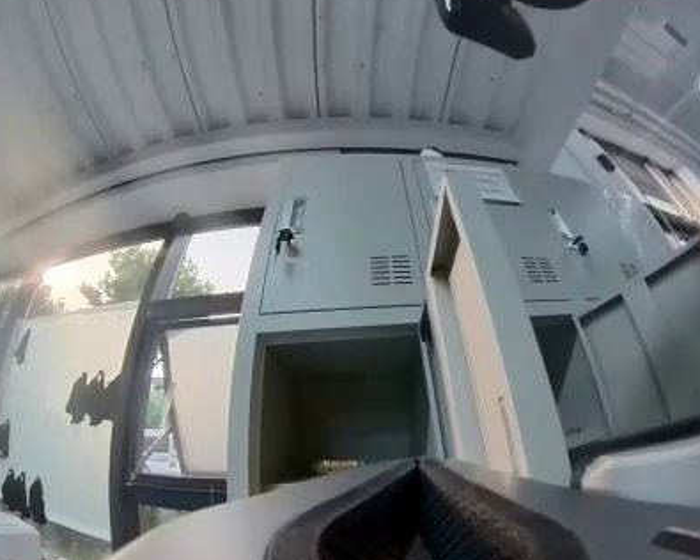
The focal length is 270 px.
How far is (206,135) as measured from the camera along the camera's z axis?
152.7 centimetres

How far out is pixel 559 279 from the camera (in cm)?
41.5

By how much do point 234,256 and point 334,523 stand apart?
5.487ft

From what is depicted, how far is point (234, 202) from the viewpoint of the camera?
1655 millimetres

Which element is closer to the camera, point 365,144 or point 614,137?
point 365,144

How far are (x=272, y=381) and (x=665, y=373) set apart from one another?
599 millimetres

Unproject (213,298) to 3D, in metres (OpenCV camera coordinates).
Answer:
(-0.671, 0.073, 1.312)

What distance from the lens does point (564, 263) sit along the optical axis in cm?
43.9

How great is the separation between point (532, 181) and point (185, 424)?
66.34 inches

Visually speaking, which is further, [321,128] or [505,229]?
[321,128]

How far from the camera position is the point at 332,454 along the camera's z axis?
0.612m

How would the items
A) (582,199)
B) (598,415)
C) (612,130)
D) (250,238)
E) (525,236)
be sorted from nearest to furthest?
1. (598,415)
2. (525,236)
3. (582,199)
4. (250,238)
5. (612,130)

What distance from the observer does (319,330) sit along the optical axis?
0.393m

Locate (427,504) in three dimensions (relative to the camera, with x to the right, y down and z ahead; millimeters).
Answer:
(26, 84, 76)

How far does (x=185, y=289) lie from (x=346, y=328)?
1.414 meters

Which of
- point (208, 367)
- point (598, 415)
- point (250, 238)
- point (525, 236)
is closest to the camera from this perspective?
point (598, 415)

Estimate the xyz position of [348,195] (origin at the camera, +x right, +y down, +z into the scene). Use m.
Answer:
(-0.007, -0.175, 0.568)

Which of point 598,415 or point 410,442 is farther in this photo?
point 410,442

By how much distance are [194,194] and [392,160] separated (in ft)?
4.629

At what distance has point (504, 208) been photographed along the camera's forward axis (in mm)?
537

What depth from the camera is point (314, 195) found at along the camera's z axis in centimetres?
57.4

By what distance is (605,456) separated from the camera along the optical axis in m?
0.050

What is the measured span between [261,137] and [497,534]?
67.59 inches
